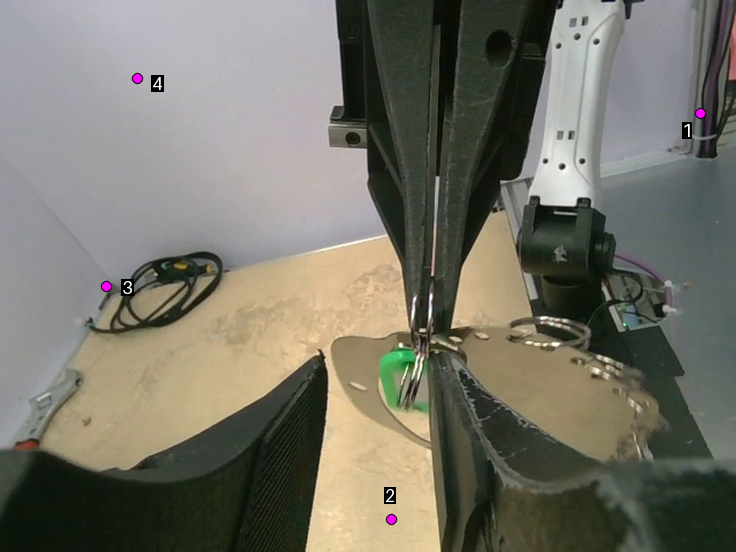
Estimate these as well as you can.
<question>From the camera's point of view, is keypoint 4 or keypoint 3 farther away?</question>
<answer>Keypoint 3</answer>
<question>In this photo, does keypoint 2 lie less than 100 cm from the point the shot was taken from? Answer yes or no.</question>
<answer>Yes</answer>
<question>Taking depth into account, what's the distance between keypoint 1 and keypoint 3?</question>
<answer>103 cm</answer>
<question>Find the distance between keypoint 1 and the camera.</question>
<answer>65 cm</answer>
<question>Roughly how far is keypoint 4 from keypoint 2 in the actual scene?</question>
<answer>67 cm</answer>
